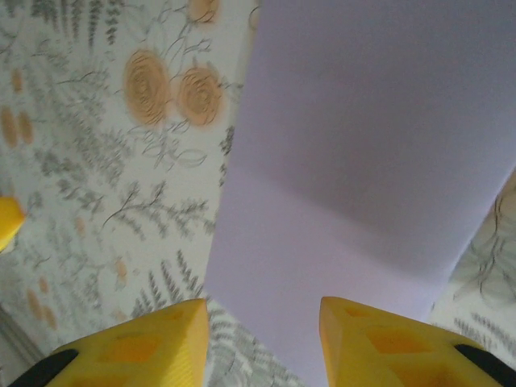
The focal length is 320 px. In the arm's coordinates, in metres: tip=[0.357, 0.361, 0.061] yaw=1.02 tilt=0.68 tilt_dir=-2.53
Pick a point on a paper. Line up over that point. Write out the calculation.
Paper: pixel (373, 156)
Spot straight below the gripper: (326, 264)
Error right in the picture ~ 0.017 m
Error up in the picture ~ 0.045 m
Picture right, in the arm's axes = (cos(yaw), sin(yaw)) = (cos(1.02), sin(1.02)) = (0.523, 0.852)
Picture up, in the arm's axes = (-sin(yaw), cos(yaw)) = (-0.852, 0.523)
Move = error right * picture right + error up * picture up = 0.017 * (0.523, 0.852) + 0.045 * (-0.852, 0.523) = (-0.029, 0.038) m
New position = tip + move = (0.357, 0.361) + (-0.029, 0.038) = (0.328, 0.399) m
Length of the move = sqrt((-0.029)**2 + 0.038**2) = 0.048 m
Lined up to begin with (within 0.02 m)? 0.048 >= 0.02, so no
